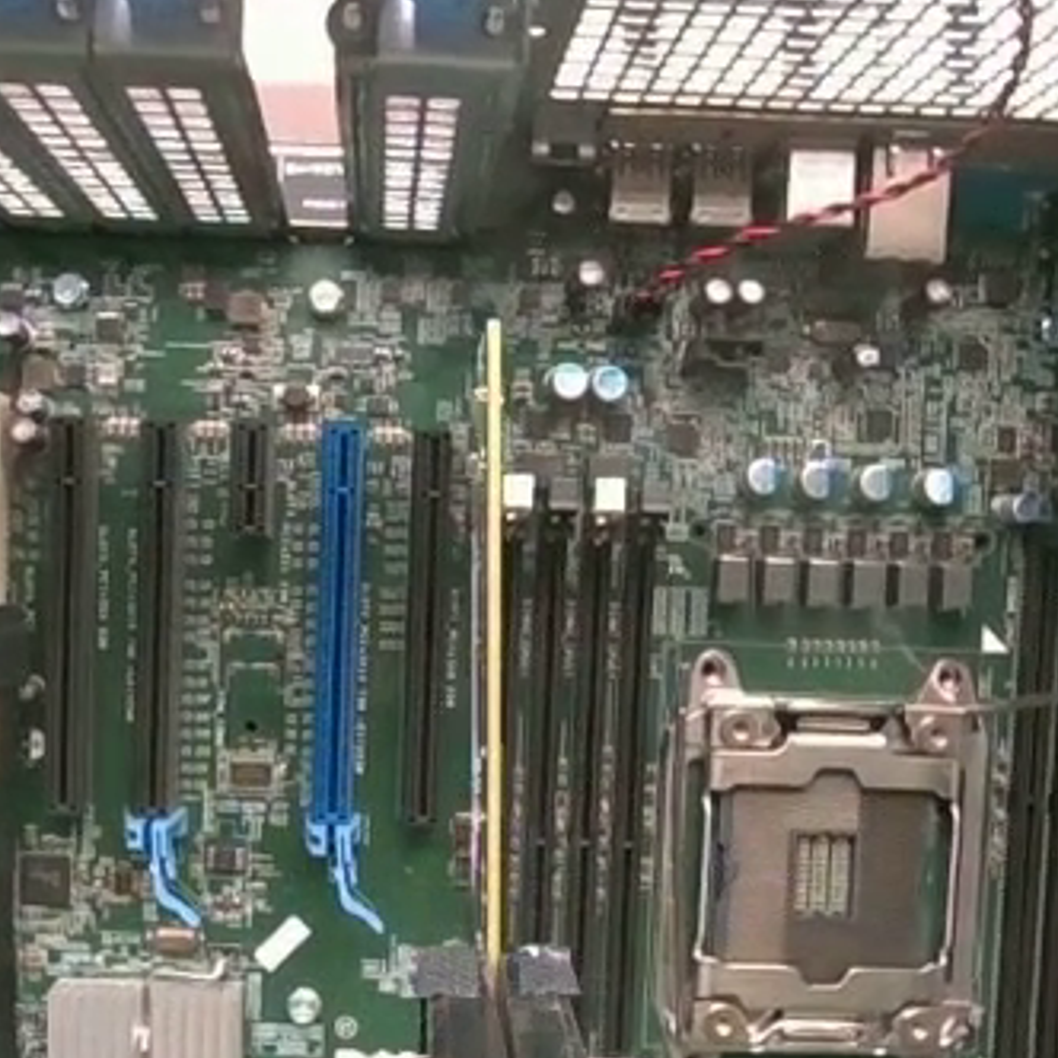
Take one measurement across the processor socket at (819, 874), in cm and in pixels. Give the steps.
Real size ~ 8.4 cm
Edges: (812, 1051), (828, 698)
Apparent size = sqrt((828 - 812)**2 + (1051 - 698)**2) = 353 px
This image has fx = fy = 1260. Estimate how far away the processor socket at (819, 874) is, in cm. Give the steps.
Distance from the camera = focal length * real size / apparent size = 1260 * 8.4 / 353 = 30.0 cm
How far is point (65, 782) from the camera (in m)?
0.29
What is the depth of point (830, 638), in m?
0.29
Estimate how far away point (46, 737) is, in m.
0.28
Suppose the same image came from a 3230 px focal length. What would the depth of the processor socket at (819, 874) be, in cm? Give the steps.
Distance from the camera = focal length * real size / apparent size = 3230 * 8.4 / 353 = 76.9 cm
